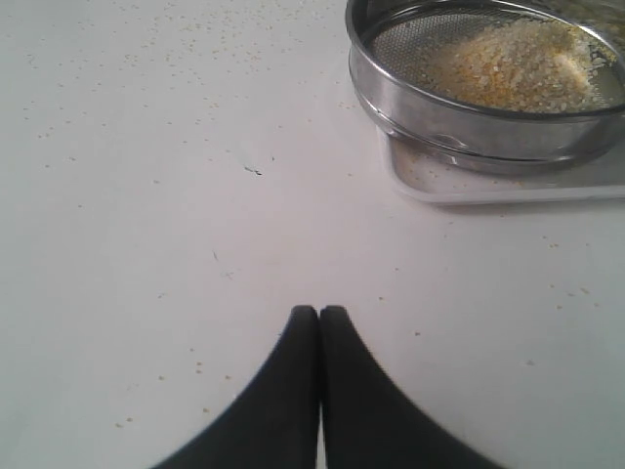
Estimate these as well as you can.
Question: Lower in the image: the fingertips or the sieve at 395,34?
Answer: the fingertips

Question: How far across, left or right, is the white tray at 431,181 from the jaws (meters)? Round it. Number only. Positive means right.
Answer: +0.07

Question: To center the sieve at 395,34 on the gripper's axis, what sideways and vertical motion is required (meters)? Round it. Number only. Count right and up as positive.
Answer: (+0.07, +0.07)

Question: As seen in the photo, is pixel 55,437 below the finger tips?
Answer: yes

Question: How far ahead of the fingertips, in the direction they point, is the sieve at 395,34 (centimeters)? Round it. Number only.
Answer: 31

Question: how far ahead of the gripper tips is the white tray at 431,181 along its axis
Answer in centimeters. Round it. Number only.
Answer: 19

